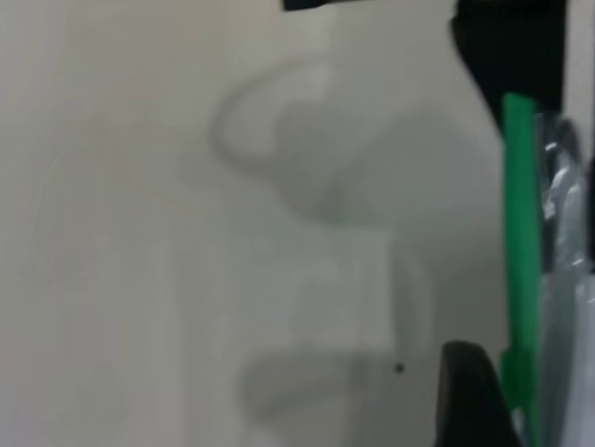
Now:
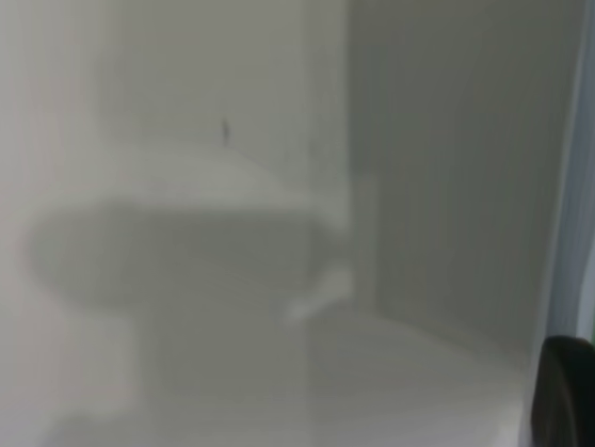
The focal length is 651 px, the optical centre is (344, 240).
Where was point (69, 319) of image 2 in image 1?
out of view
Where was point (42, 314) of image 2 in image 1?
out of view
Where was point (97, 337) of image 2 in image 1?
out of view
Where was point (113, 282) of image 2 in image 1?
out of view
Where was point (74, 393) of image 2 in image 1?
out of view
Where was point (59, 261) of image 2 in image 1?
out of view
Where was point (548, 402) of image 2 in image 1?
on the gripper
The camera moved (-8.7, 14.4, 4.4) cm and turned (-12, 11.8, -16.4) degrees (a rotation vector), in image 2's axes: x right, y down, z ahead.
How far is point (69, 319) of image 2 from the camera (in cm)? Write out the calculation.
In image 1: out of view, so can't triangulate
Depth by eye ≈ 20.3 cm
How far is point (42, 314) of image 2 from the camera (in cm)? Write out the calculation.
In image 1: out of view, so can't triangulate
Depth by eye ≈ 20.1 cm
